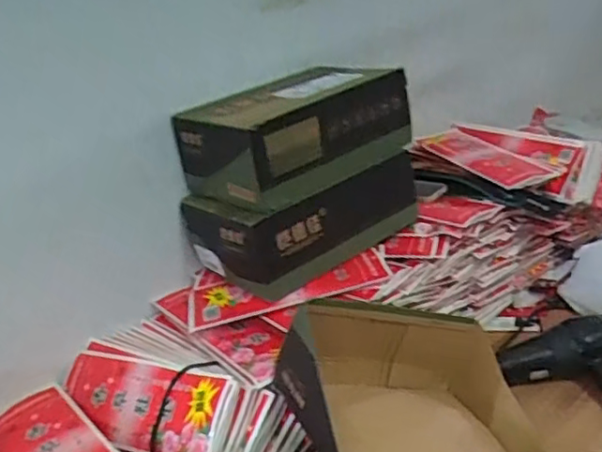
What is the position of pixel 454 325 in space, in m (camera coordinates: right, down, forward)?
(0.227, 0.148, 0.910)

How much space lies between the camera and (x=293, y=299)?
882 mm

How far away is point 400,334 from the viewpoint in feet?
2.85

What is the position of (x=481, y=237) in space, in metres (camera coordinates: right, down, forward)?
(0.304, 0.020, 1.032)

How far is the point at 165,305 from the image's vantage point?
99.9 centimetres

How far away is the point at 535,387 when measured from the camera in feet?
3.18

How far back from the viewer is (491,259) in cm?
106.9

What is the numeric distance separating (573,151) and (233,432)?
2.781ft

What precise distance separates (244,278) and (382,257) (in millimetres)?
214

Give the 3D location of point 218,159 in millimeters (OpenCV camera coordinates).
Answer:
(-119, -95, 882)

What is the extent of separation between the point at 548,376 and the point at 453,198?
0.33 meters

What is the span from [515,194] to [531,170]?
0.07m

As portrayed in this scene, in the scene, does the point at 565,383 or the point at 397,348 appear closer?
the point at 397,348

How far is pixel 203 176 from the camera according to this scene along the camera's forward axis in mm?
929

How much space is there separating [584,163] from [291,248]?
2.290ft

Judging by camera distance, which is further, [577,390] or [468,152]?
[468,152]

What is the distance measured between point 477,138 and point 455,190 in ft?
0.78

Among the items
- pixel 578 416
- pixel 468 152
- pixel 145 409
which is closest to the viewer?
pixel 145 409

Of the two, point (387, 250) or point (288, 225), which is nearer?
point (288, 225)

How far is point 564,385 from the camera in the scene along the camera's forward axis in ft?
3.18

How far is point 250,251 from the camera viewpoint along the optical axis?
84.9 centimetres

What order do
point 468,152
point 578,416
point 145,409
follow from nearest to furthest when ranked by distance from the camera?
point 145,409, point 578,416, point 468,152

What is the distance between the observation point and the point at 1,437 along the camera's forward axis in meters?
0.83
